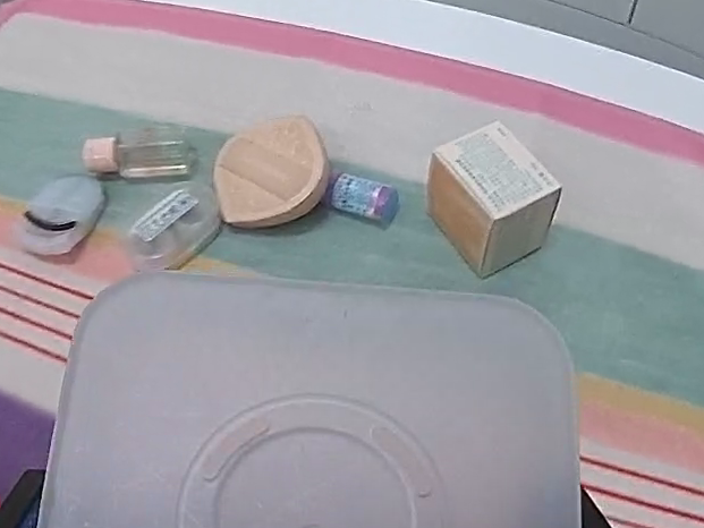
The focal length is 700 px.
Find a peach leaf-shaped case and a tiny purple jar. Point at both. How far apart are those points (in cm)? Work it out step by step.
Peach leaf-shaped case: at (272, 176), depth ≈ 35.7 cm
Tiny purple jar: at (363, 198), depth ≈ 35.6 cm
Gap in the image plane ≈ 4.8 cm
Depth gap = 35.7 - 35.6 = 0.1 cm
Straight-line distance = √(gap in the image plane² + depth gap²) = √(4.8² + 0.1²) = 4.8 cm
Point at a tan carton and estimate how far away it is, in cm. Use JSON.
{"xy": [493, 198], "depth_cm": 31.0}
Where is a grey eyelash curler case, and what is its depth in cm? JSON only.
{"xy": [62, 218], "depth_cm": 36.1}
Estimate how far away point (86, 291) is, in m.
0.35
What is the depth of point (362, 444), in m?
0.10
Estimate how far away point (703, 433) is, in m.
0.29
